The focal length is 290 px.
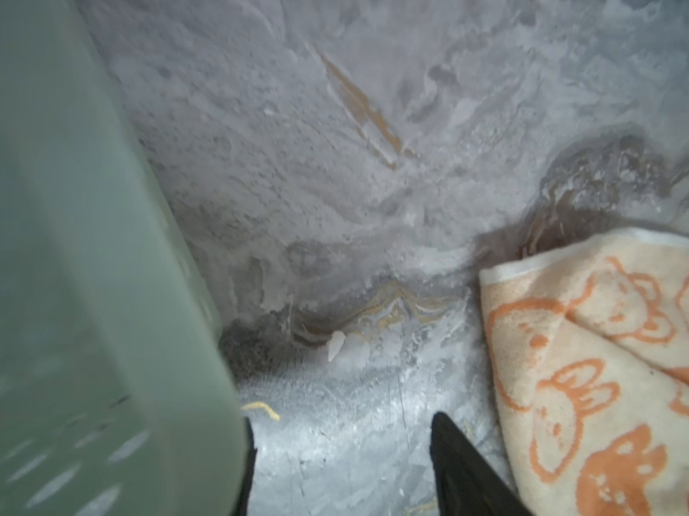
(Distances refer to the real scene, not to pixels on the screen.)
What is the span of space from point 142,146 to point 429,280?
0.13m

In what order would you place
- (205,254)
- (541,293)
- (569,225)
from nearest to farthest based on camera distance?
(205,254) → (541,293) → (569,225)

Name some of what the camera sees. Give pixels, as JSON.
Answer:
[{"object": "mint-green basket", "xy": [49, 268]}]

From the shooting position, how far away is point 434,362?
140mm

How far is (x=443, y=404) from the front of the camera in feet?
0.47

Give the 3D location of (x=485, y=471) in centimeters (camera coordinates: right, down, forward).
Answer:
(3.3, 4.7, 6.7)

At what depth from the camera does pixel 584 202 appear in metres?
0.16

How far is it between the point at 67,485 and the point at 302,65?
0.17 m

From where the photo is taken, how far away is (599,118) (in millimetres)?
160

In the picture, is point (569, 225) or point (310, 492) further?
point (569, 225)

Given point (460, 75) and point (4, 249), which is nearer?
point (4, 249)

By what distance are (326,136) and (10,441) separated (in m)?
0.15

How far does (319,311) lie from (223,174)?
2.51 inches

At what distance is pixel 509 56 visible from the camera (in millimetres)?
143

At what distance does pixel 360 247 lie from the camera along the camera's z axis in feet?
0.42

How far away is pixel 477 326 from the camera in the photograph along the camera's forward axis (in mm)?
146

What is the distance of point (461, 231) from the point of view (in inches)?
5.53

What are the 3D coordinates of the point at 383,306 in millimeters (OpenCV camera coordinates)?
(17, 21, 131)
